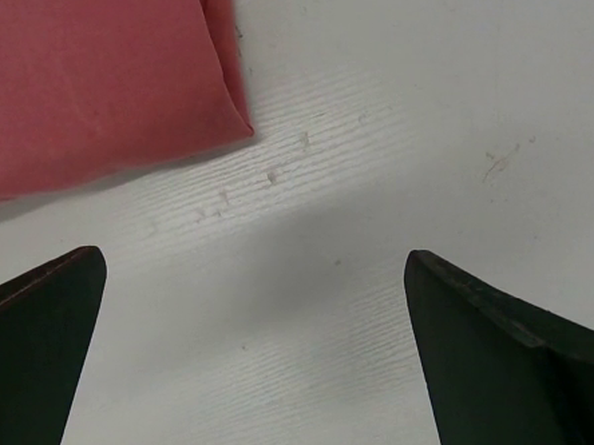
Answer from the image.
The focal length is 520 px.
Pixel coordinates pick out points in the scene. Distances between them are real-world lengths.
Q: distance between point (312,239) and point (119,433)? 16.6 cm
is point (581,372) more distant from the lens than point (569,238)
Return a boolean. False
Give the depth of point (238,401) relative to the camera. 31.4 cm
